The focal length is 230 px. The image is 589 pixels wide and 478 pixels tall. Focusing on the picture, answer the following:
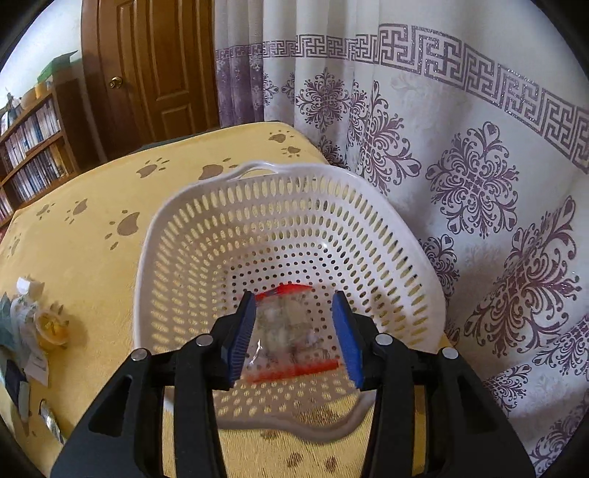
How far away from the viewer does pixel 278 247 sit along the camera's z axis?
209 mm

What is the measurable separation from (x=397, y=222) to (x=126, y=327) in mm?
241

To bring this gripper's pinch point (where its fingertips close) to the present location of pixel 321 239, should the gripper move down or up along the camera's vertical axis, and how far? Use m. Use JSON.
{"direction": "up", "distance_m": 0.038}

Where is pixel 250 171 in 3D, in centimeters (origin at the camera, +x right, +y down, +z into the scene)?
(-3.5, -5.8, 18.0)

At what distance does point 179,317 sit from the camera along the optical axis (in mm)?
126

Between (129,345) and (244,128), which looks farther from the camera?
(244,128)

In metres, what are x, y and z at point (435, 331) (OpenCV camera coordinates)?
(0.073, 0.046, 0.091)

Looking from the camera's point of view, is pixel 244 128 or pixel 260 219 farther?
pixel 244 128

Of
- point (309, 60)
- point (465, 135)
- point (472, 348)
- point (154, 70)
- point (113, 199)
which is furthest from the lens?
point (154, 70)

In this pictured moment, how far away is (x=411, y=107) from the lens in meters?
0.16

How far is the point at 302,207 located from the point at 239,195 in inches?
2.21

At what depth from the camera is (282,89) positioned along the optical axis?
0.52m

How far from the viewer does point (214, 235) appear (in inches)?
7.36

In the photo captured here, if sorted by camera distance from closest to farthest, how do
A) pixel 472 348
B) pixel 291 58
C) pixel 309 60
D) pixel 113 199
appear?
pixel 472 348, pixel 113 199, pixel 309 60, pixel 291 58

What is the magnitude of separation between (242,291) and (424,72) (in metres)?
0.25

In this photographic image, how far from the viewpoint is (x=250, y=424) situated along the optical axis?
0.07 meters

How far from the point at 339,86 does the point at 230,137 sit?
0.25 meters

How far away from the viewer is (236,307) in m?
0.18

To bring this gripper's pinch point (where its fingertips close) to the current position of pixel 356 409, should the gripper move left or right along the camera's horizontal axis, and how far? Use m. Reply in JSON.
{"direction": "right", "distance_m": 0.025}

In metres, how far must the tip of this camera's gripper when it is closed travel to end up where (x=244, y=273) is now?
0.08

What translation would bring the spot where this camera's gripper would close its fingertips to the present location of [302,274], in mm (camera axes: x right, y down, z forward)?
(8, -7, 66)

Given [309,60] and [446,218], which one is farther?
[309,60]

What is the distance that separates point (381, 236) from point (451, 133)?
0.14 m

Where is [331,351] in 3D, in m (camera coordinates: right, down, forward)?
(0.027, 0.078, 0.143)

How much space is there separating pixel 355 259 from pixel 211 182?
132 mm

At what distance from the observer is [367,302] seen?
0.549ft

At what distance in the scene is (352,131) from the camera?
35.2cm
